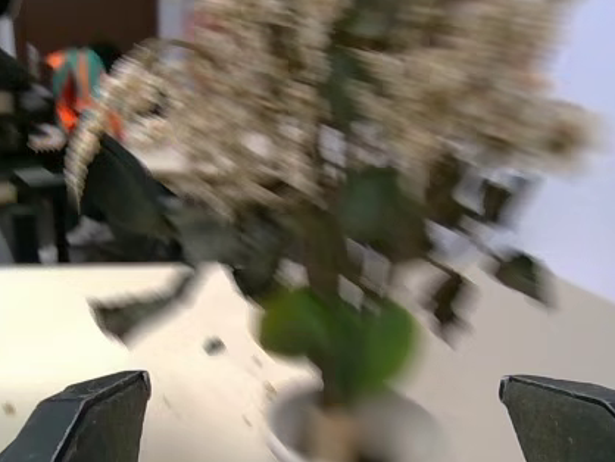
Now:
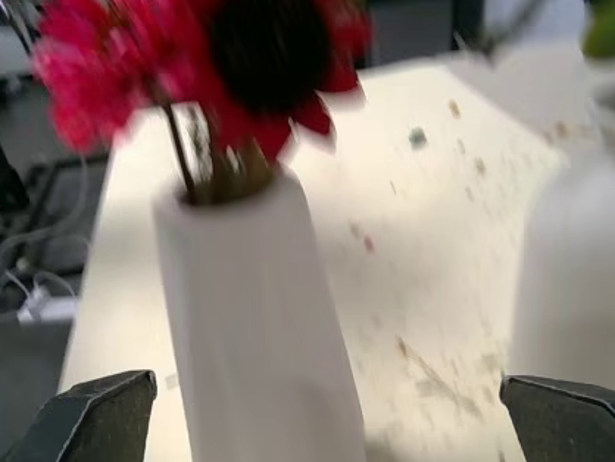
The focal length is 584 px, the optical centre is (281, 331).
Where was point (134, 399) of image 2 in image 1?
on the gripper
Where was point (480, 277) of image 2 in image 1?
out of view
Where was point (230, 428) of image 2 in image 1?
out of view
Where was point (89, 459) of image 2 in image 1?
on the gripper
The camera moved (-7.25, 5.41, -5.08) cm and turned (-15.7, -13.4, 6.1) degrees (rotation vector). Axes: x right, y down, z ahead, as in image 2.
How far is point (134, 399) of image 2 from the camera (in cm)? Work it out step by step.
Same point in image 1: it moves with the camera, so can't triangulate
Estimated depth ~ 9.4 cm
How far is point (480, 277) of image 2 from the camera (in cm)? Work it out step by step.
Same point in image 1: out of view, so can't triangulate
Estimated depth ~ 36.5 cm
